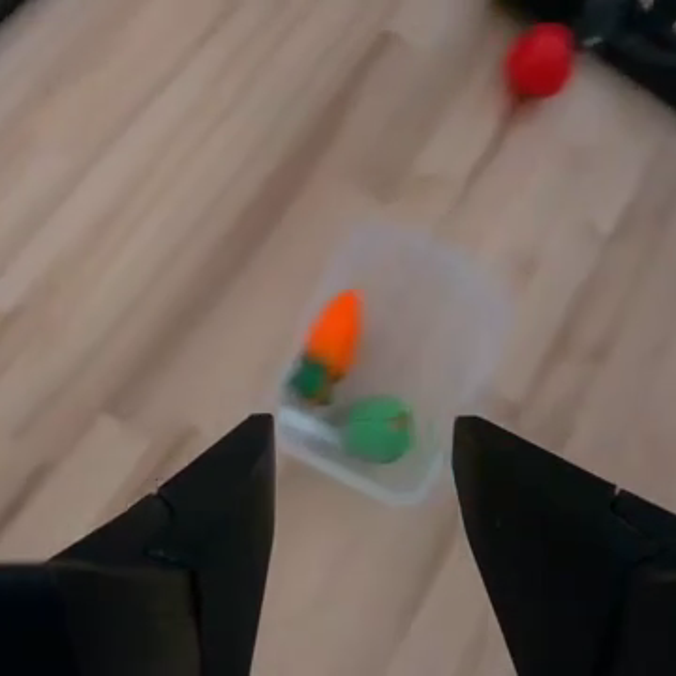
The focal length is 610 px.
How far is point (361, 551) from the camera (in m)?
0.454
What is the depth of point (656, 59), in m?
0.576
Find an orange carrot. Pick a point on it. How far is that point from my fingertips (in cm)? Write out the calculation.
Where the fingertips would meet: at (368, 450), depth: about 11.0 cm
Orange carrot: at (335, 335), depth: about 43.8 cm
Forward = object depth - fingertip depth = 43.8 - 11.0 = 32.8 cm
Right of the fingertips: about 0.6 cm
Down from the fingertips: about -2.5 cm
Straight-line distance = sqrt(forward^2 + right^2 + down^2) = sqrt(32.8^2 + 0.6^2 + (-2.5)^2) = 32.9 cm
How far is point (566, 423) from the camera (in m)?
0.507
